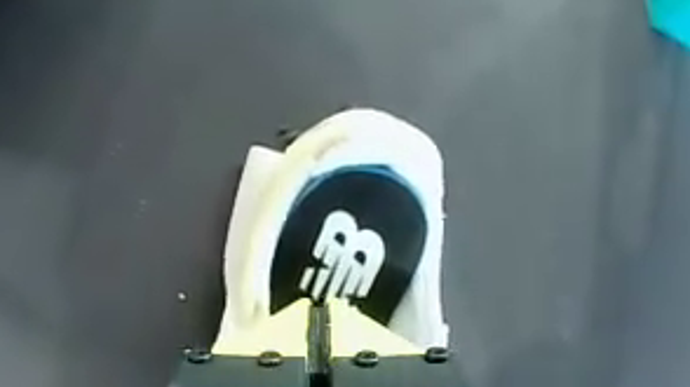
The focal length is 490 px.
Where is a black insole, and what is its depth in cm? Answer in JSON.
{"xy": [350, 242], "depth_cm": 19.5}
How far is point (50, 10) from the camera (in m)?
0.273
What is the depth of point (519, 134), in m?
0.326
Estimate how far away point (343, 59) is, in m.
0.309
